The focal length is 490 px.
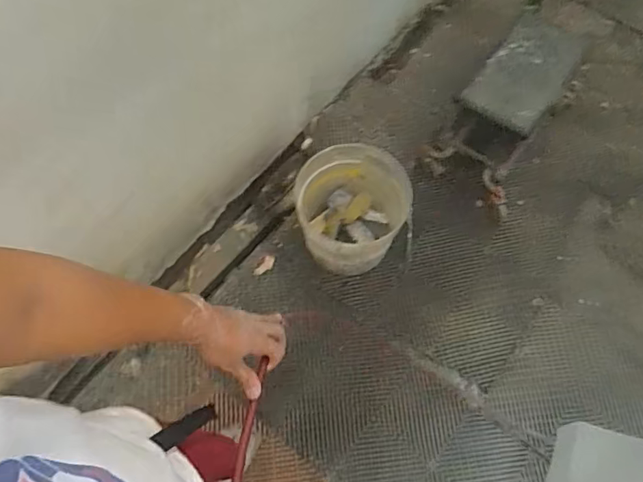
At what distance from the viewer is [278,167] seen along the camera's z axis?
5.711 ft

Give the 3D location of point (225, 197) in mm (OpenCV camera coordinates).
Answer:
(-311, -142, 1620)

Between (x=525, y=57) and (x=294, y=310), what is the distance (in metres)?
1.028

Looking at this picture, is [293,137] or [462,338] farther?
[293,137]

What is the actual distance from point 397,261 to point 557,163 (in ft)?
2.196

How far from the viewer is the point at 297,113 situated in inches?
64.54

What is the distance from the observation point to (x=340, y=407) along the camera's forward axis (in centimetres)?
139.7

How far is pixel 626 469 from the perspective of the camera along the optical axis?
0.792m

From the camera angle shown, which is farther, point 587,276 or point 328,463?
point 587,276

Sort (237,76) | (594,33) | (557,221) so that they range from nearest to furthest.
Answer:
(237,76)
(557,221)
(594,33)

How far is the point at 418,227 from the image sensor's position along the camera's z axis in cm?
159.6

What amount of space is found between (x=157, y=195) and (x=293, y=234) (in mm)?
462

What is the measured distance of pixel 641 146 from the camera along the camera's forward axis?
5.611ft

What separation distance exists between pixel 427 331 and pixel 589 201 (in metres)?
0.729

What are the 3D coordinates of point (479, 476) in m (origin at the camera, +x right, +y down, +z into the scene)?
(0.423, 0.630, 1.289)

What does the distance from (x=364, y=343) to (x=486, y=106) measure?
794 mm

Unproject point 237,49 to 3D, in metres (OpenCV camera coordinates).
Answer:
(-0.225, -0.514, 1.335)

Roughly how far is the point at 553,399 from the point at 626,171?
85.9cm

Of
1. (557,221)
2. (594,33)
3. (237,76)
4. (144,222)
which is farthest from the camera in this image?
(594,33)

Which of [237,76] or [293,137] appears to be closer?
[237,76]

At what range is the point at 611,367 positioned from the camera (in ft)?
4.457

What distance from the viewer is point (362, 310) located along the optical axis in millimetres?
1511

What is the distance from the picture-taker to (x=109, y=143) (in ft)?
3.451
